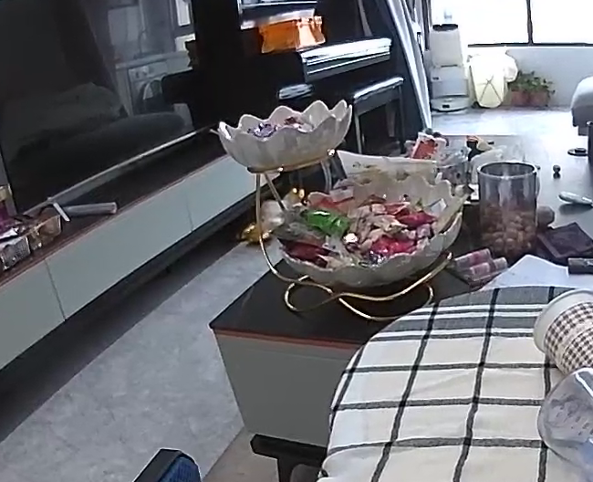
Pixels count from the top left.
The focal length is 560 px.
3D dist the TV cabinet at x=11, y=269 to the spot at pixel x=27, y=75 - 66.2 cm.
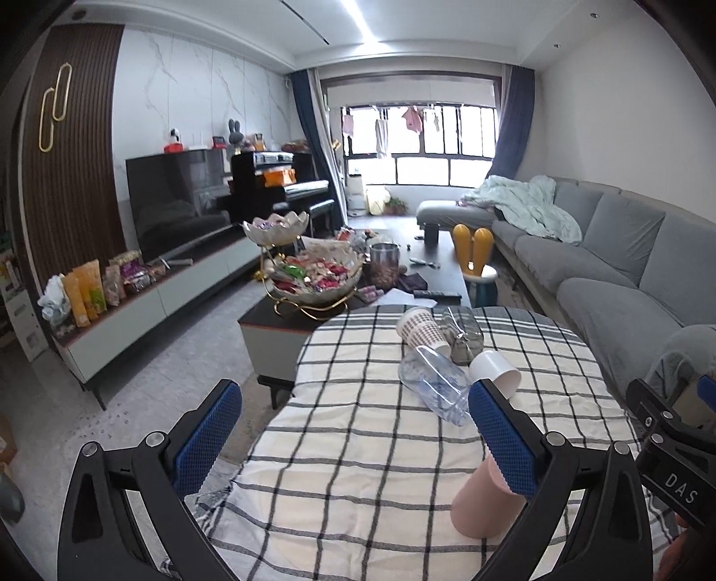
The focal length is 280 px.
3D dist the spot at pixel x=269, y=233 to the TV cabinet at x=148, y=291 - 100.8 cm.
